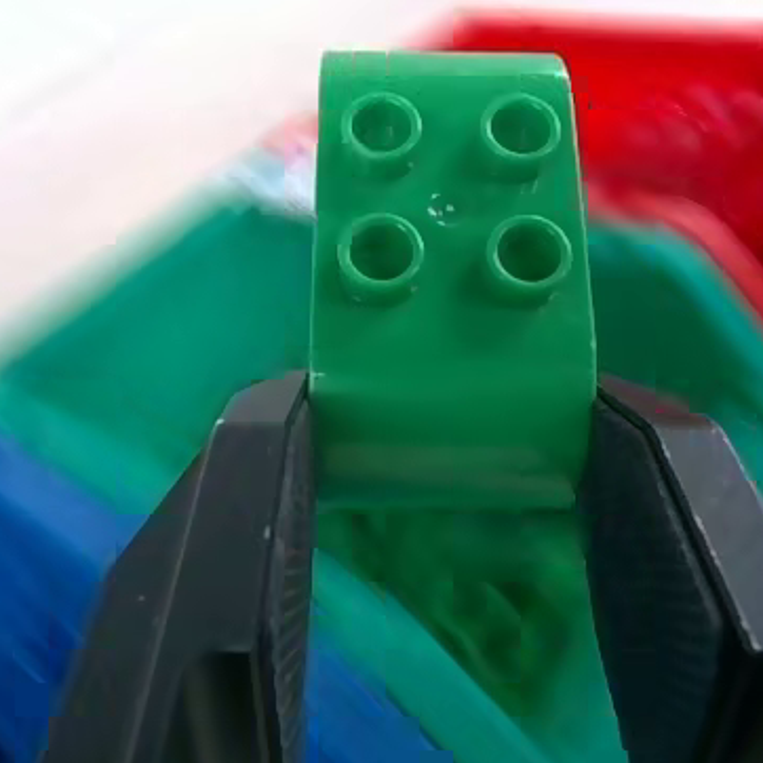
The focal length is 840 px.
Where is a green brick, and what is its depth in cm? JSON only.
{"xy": [454, 344], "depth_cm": 9.0}
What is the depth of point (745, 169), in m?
0.269
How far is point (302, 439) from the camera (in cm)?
8.5
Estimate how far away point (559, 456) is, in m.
0.090
